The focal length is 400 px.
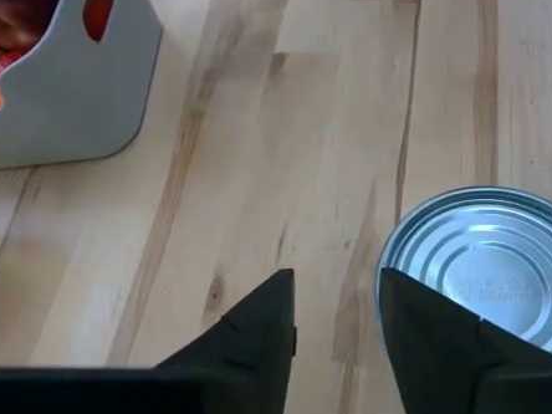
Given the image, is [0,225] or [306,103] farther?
[0,225]

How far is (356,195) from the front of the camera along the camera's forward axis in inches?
7.82

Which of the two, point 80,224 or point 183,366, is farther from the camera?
point 80,224

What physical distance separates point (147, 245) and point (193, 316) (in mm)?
49

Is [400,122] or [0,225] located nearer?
[400,122]

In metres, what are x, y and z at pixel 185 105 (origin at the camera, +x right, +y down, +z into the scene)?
(-0.056, -0.063, 0.256)

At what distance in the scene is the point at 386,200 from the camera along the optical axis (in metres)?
0.19

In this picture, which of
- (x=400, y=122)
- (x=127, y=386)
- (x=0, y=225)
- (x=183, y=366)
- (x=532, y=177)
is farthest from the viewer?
(x=0, y=225)

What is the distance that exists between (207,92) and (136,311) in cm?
13.6

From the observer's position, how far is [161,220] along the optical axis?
22.4 centimetres

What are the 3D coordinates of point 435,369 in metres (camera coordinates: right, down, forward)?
(0.029, 0.029, 0.070)

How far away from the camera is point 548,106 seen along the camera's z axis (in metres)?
0.19

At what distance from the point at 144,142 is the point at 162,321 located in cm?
11.1

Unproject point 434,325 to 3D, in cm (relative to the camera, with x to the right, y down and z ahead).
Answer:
(2.9, 2.1, 7.1)

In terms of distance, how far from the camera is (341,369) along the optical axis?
6.58 inches

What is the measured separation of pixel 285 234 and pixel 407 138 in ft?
0.26

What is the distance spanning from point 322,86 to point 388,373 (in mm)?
157

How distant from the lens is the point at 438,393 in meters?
0.07

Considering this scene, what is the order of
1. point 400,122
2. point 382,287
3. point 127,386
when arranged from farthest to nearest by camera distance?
1. point 400,122
2. point 382,287
3. point 127,386

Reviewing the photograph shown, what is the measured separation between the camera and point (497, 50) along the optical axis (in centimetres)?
21.2

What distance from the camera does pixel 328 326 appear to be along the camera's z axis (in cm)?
17.6

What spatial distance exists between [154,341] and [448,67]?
209mm

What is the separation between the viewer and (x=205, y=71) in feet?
0.87
